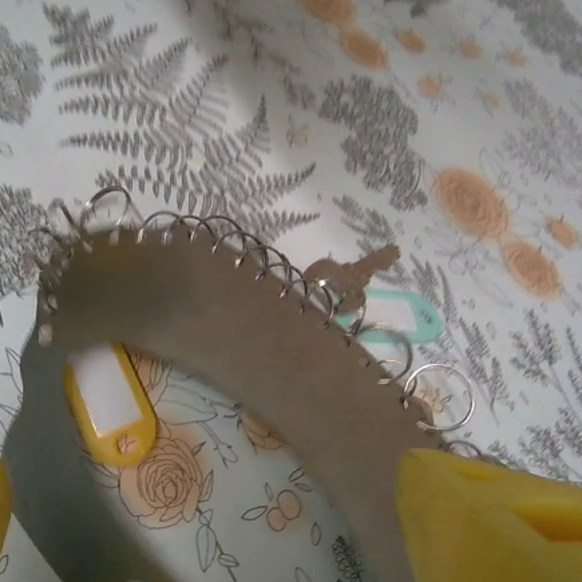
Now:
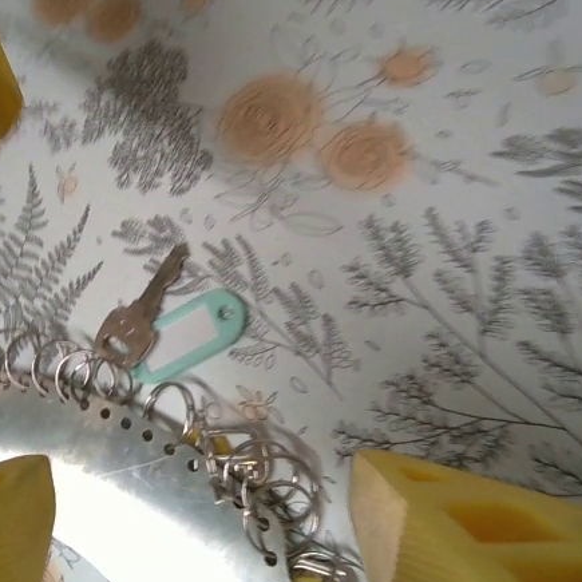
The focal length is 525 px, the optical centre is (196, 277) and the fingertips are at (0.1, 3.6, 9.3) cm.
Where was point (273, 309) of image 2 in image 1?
[458, 334]
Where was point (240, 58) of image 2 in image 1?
[456, 149]
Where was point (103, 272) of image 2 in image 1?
[318, 223]
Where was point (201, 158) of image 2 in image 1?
[418, 194]
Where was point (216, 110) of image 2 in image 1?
[434, 170]
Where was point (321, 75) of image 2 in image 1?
[510, 200]
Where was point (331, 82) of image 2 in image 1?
[516, 209]
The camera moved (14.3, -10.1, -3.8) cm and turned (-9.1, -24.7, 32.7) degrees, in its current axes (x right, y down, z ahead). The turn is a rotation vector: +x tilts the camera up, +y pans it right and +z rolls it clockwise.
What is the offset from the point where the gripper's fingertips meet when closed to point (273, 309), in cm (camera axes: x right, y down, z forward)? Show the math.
Match in image 1: (458, 334)
Lens distortion: small
Without the rotation = (458, 334) rotated by (9.1, 24.7, -32.7) degrees = (800, -42)
Shift in x = 800 - 273 = 527 px
Pixels from centre = 800 - 196 = 604 px
Depth = (focal length * move right - pixels from centre * move ahead) / shift = (525 * 14.3 - 604 * (-3.8)) / 527 = (7507.5 - (-2295.2)) / 527 = 9802.7 / 527 = 18.6 cm
Right of the camera = (x - centre x) * depth / focal length = (273 - 196) * 18.6 / 525 = 2.7 cm
Down from the camera = (y - centre y) * depth / focal length = (309 - 277) * 18.6 / 525 = 1.1 cm
Offset = (right, down, depth) - fingertips = (2.7, 1.1, 18.6) - (0.1, 3.6, 9.3) = (2.6, -2.5, 9.3) cm
Would closing now pinch that exact spot? no
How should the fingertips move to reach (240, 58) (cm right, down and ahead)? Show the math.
Match in image 1: (456, 149)
Lens distortion: small
Without the rotation = (456, 149) rotated by (9.1, 24.7, -32.7) degrees = (654, -272)
Shift in x = 654 - 240 = 414 px
Pixels from centre = 654 - 196 = 458 px
Depth = (focal length * move right - pixels from centre * move ahead) / shift = (525 * 14.3 - 458 * (-3.8)) / 414 = (7507.5 - (-1740.4)) / 414 = 9247.9 / 414 = 22.3 cm
Right of the camera = (x - centre x) * depth / focal length = (240 - 196) * 22.3 / 525 = 1.9 cm
Down from the camera = (y - centre y) * depth / focal length = (58 - 277) * 22.3 / 525 = -9.3 cm
Offset = (right, down, depth) - fingertips = (1.9, -9.3, 22.3) - (0.1, 3.6, 9.3) = (1.8, -12.9, 13.0) cm
Would closing now pinch that exact spot? no
